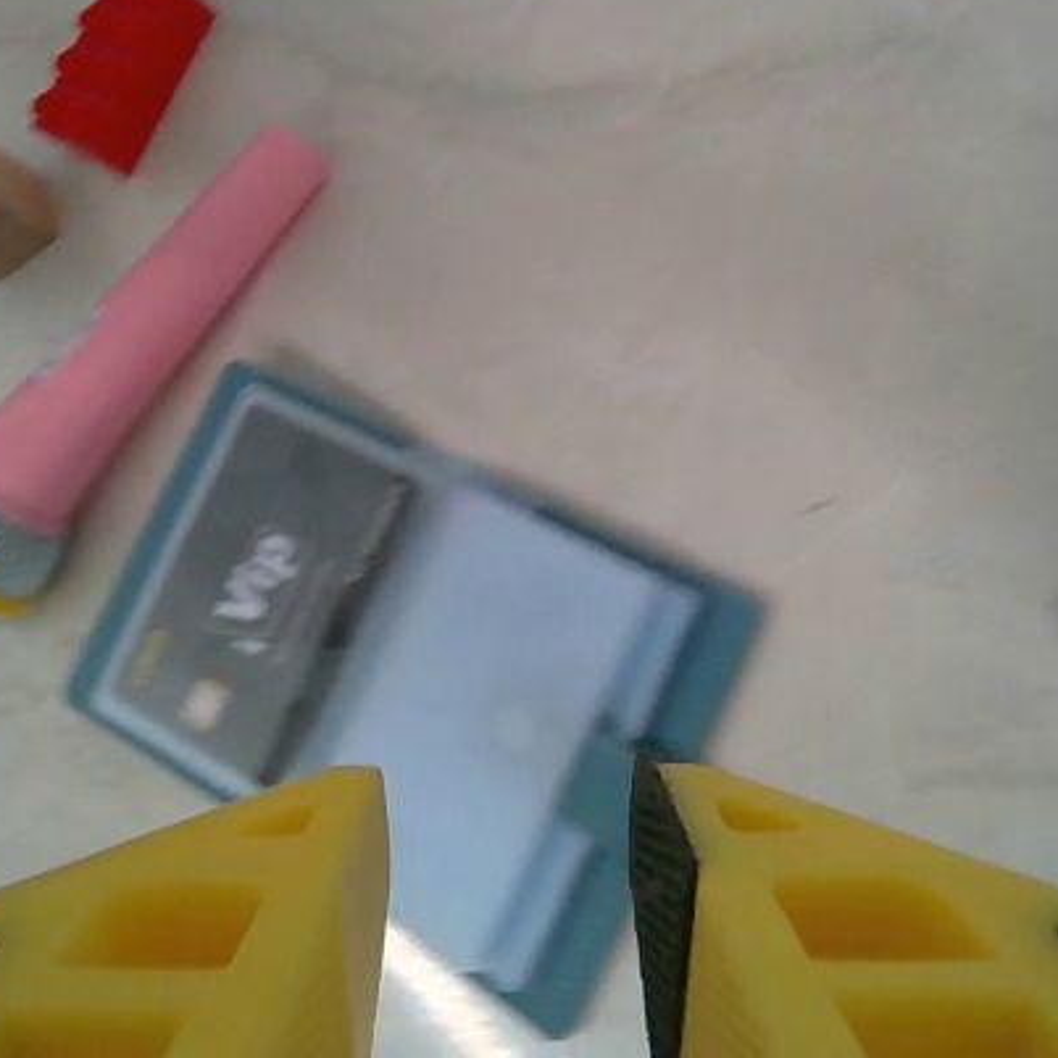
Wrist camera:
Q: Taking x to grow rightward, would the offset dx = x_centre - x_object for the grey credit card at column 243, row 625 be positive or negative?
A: positive
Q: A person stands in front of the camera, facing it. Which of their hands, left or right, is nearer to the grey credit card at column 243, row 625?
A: right
